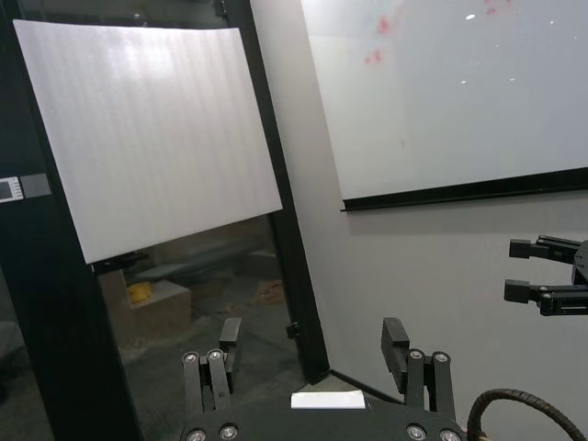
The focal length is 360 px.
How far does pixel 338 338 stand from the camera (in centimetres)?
200.1

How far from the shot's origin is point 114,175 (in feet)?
5.116

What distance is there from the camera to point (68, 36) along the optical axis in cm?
148.3

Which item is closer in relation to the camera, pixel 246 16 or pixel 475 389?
pixel 475 389

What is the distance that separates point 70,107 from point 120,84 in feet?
0.764

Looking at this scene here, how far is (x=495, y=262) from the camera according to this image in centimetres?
116.8

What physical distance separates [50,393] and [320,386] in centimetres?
132.0

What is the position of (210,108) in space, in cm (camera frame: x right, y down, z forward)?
(-39.6, -57.7, 180.2)

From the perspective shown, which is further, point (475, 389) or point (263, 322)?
point (263, 322)

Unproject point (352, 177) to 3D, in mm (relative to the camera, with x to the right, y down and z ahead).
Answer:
(278, -206, 1606)

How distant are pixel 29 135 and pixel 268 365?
5.142 ft

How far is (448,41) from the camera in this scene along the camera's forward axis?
111.7 cm

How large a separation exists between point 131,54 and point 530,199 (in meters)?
1.676

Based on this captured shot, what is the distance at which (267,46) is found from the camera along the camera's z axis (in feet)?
6.180

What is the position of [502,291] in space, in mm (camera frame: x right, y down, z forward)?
(695, 221, 1171)

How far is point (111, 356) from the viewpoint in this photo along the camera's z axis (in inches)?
60.66

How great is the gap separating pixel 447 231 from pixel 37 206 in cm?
157.0

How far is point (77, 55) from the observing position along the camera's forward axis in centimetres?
149.9

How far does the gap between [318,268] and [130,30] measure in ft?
4.839

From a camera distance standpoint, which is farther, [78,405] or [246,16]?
[246,16]

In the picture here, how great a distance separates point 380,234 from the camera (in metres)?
1.554
